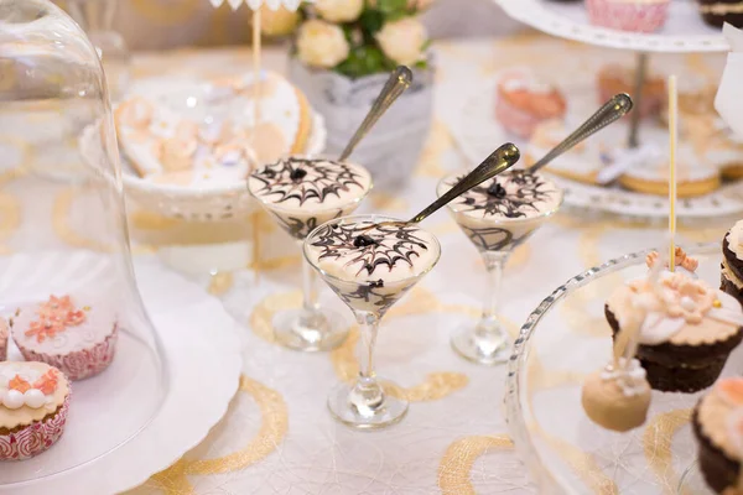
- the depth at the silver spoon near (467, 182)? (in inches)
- 30.8 in
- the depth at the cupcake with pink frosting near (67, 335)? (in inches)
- 32.5 in
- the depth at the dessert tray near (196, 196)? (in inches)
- 35.7 in
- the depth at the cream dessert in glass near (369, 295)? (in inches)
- 29.6 in
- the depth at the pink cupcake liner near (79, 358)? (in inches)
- 32.1 in
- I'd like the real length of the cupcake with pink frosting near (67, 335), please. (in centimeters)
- 6.7 cm
